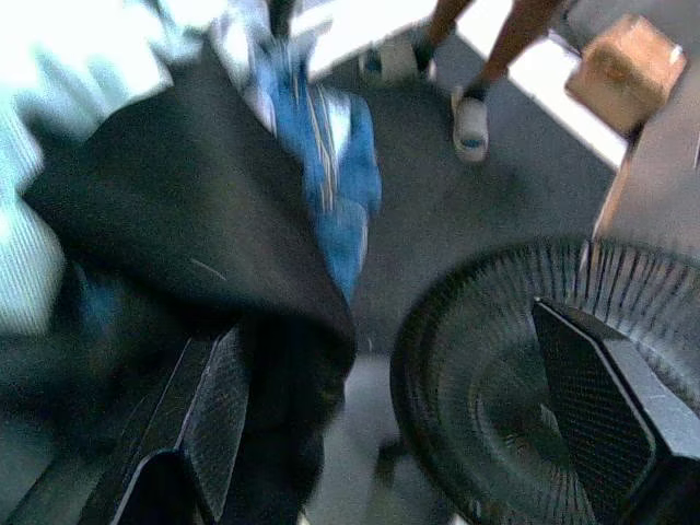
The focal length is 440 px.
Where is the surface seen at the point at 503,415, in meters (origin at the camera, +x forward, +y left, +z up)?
(0.415, -0.145, -0.150)

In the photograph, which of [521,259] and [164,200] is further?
[521,259]

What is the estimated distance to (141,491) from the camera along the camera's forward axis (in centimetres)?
6.1

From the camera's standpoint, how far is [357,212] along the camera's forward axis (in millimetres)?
240

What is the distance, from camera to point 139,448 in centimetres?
6.3

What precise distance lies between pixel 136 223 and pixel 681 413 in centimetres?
10.7

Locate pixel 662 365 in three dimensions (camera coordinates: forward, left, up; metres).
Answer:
(0.345, -0.246, -0.087)

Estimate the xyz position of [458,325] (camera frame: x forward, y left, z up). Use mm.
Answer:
(411, -101, -64)

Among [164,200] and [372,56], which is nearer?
[164,200]

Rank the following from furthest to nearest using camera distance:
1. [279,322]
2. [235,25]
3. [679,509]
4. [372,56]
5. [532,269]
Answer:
[372,56], [532,269], [235,25], [279,322], [679,509]

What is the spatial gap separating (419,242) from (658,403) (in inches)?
36.65

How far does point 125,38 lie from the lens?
0.128 m

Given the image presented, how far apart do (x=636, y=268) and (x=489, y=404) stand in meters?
0.180

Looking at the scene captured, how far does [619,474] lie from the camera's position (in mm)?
71

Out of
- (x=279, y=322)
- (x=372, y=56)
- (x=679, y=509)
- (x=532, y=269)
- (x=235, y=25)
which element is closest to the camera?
(x=679, y=509)

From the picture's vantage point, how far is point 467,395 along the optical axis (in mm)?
427

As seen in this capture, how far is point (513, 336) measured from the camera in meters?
0.391

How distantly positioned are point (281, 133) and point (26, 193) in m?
0.116

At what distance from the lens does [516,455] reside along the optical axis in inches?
16.83

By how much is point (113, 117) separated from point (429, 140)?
111.9 centimetres

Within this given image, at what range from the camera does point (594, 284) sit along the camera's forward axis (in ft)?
1.150

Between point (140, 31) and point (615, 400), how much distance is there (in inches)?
6.37

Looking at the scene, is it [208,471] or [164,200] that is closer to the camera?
[208,471]
